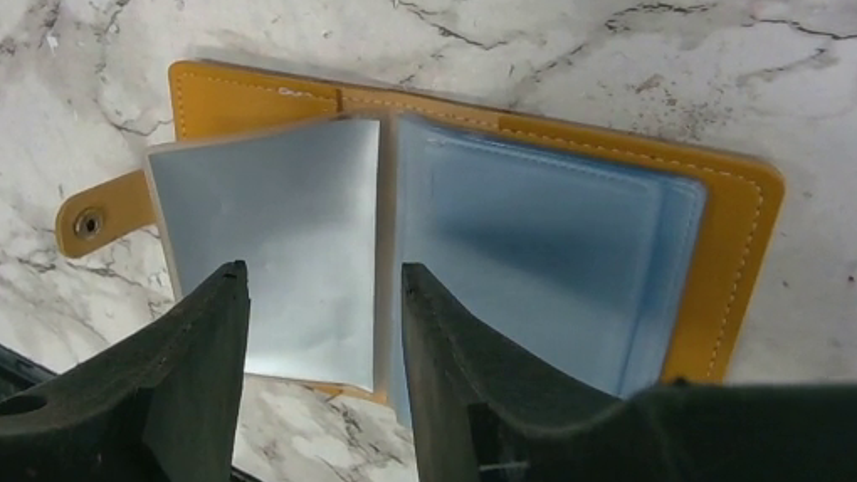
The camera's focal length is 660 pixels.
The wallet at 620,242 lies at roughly 14.2 centimetres from the camera.
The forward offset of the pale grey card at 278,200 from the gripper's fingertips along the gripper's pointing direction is 3.0 centimetres.
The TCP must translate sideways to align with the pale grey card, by 1.3 centimetres to the left.
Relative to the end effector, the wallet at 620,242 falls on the right.
